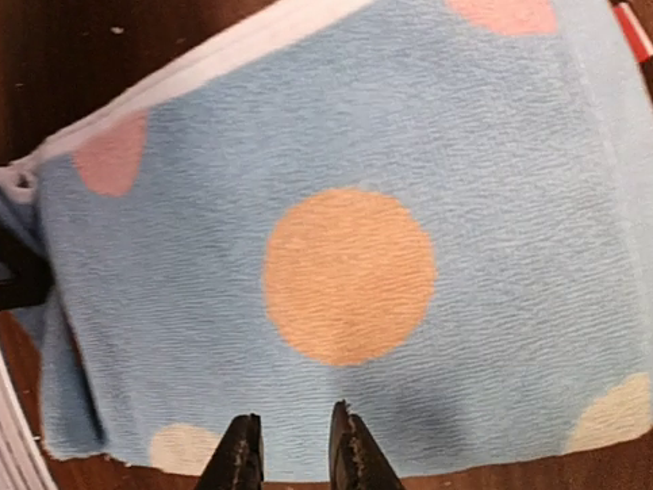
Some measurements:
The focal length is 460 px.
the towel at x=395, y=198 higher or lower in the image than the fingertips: higher
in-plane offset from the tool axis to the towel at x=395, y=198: 2 centimetres to the right, 4 centimetres up
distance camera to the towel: 11 centimetres
